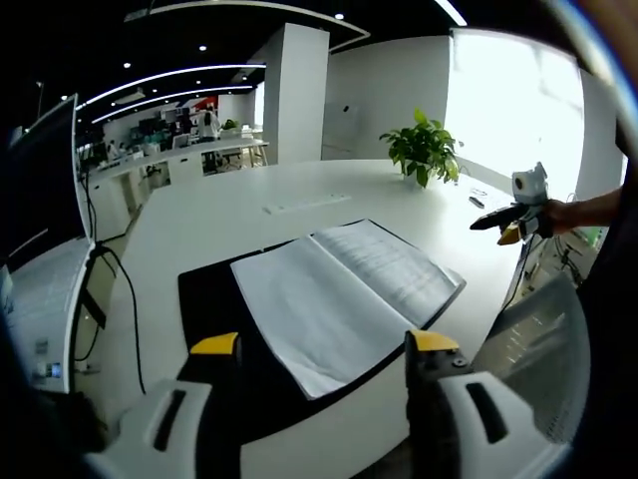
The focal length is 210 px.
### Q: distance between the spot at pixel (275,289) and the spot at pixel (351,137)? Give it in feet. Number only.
11.3

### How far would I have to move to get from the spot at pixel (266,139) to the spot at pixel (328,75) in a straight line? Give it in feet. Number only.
6.1

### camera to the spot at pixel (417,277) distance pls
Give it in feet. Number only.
1.2

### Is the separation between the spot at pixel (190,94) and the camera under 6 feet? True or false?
false

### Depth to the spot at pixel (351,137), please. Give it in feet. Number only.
10.5

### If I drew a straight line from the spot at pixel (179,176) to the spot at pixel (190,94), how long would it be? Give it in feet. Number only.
18.0

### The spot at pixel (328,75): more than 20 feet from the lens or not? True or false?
false

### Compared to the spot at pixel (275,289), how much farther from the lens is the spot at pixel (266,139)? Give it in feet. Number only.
8.3

